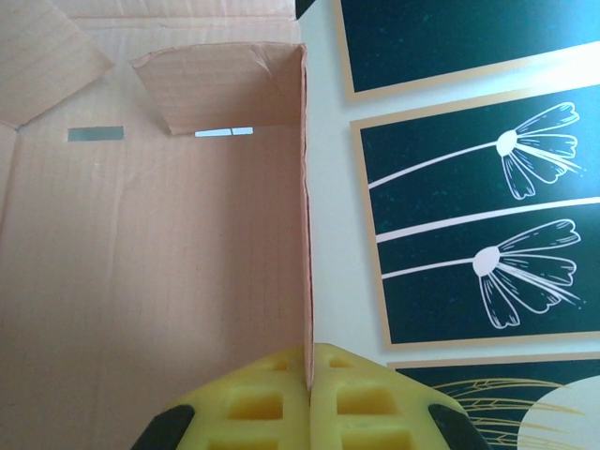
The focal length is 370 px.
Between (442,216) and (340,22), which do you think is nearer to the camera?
(340,22)

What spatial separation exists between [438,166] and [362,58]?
15.7 cm

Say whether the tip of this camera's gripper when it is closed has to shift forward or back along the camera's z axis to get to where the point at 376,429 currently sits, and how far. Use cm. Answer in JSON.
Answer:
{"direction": "back", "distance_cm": 3.5}

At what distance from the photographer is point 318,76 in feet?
1.450

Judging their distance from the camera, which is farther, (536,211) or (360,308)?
(360,308)

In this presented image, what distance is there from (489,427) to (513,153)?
0.405 m

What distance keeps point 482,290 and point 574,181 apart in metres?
0.169

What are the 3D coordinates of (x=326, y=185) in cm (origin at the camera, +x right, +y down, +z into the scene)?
(3.5, -5.7, 48.1)

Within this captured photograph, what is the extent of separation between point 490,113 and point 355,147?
15.8 cm

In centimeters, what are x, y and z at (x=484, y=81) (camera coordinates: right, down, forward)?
(20.8, -16.7, 41.5)

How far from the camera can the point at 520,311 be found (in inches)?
19.22

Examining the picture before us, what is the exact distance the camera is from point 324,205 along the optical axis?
48.9 cm

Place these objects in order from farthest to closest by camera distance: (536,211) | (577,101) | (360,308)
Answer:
(360,308), (536,211), (577,101)

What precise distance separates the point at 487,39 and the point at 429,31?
0.062 m

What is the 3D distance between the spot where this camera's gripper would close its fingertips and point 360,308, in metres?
0.449

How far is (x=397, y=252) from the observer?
19.41 inches

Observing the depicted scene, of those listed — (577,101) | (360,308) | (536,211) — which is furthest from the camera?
(360,308)

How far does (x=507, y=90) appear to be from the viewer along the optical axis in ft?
1.357

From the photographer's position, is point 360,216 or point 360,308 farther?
point 360,308

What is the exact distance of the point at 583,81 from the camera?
1.309ft

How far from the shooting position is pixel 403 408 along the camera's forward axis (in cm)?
6.3

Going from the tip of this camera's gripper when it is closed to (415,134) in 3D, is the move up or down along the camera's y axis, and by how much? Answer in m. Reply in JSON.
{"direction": "up", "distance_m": 0.148}

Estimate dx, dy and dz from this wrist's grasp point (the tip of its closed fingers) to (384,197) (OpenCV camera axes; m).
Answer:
(0.107, -0.075, 0.380)

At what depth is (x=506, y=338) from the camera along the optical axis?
50.3 centimetres

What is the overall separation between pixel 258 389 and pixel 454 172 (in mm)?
437

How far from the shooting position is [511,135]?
426 mm

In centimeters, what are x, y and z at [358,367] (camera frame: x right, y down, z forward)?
(1.2, 2.9, 7.8)
